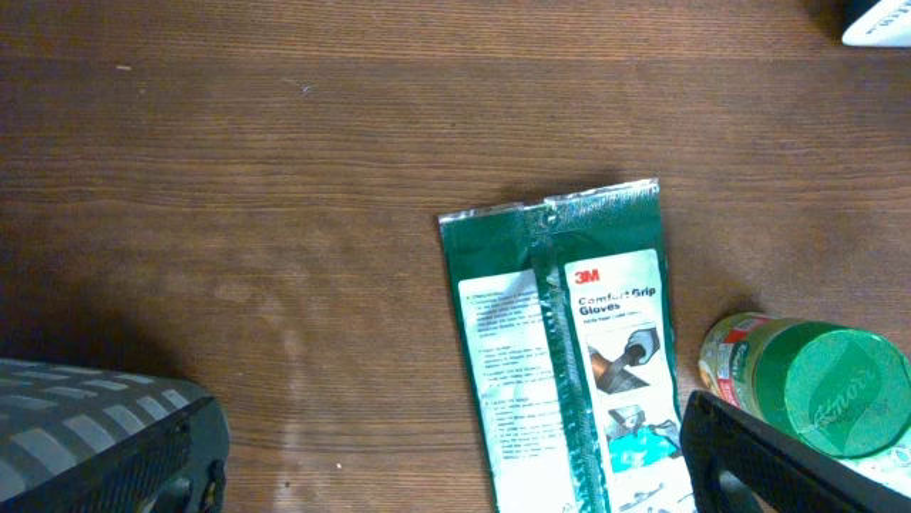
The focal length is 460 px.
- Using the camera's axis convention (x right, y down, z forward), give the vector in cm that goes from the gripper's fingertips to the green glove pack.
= 6.5, -3.1, 20.4
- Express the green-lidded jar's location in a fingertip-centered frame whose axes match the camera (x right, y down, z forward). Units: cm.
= 17.9, 2.5, 13.2
